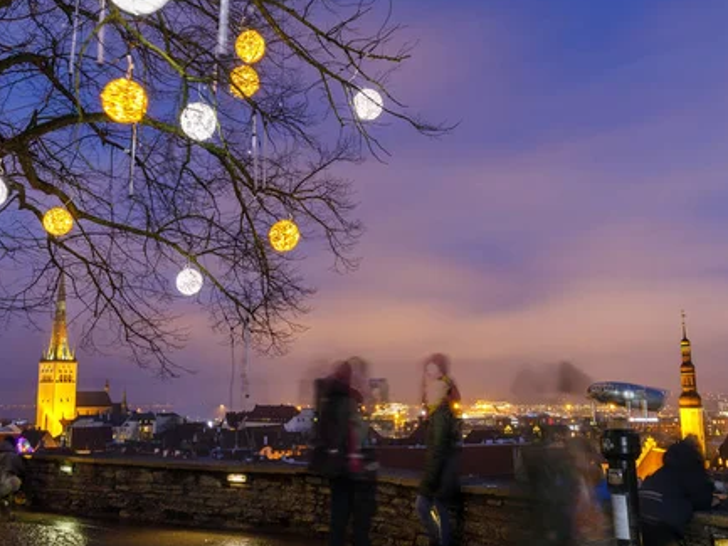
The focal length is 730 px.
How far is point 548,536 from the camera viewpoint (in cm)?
525

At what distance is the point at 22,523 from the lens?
9.07 m

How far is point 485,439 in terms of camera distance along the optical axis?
38.6 metres

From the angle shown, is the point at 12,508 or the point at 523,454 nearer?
the point at 523,454

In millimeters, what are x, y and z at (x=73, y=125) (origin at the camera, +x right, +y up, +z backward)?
(-3622, 1841, -8970)

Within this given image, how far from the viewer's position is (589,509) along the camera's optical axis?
5.47m

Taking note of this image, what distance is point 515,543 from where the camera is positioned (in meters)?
5.72

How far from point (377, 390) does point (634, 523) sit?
8.69 feet

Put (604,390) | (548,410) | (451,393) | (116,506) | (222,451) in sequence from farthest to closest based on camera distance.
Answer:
(222,451) → (604,390) → (116,506) → (548,410) → (451,393)

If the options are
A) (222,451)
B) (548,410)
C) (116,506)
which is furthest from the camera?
(222,451)

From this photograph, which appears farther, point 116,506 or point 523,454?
point 116,506

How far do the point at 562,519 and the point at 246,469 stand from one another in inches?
179

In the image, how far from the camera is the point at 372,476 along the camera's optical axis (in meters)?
5.74

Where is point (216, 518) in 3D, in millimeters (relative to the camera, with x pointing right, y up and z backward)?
(-1808, -2996, -8886)

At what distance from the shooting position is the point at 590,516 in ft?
18.0

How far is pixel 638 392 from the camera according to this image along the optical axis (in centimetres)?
1551

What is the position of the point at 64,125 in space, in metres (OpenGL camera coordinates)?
(-3.70, 1.83, -8.91)

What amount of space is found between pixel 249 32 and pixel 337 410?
12.6 ft

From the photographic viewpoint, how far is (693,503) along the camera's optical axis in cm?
542

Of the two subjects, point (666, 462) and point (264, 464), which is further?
point (264, 464)

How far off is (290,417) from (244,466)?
58.0 metres

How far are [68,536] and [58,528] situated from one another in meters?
0.71

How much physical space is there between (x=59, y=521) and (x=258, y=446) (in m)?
33.7
